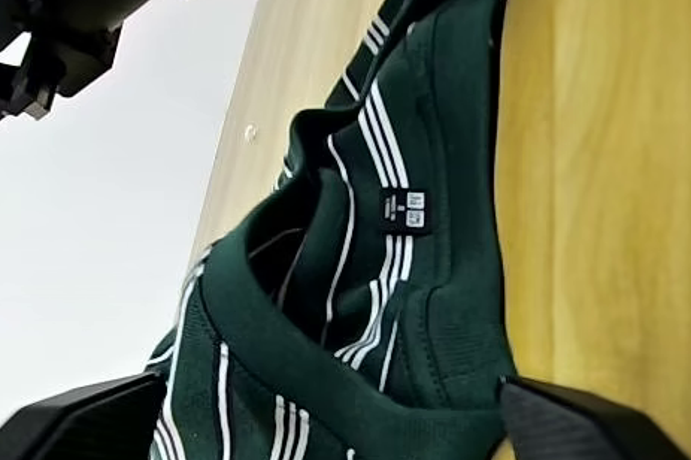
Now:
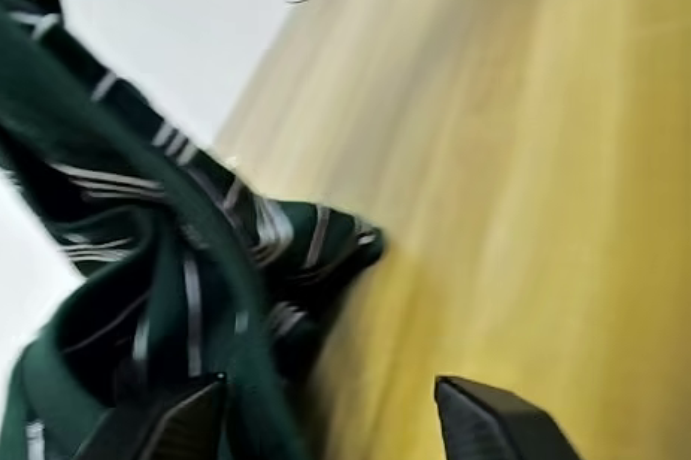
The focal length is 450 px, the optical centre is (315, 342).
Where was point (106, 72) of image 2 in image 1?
moved
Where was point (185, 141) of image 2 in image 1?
moved
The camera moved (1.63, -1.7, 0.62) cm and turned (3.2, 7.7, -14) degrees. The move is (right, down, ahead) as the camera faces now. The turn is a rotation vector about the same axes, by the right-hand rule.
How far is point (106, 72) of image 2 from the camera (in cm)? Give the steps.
Match in image 1: it moved, so can't triangulate
Depth ≈ 11.3 cm
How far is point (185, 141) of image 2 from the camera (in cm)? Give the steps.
Match in image 1: it moved, so can't triangulate
Depth ≈ 12.4 cm
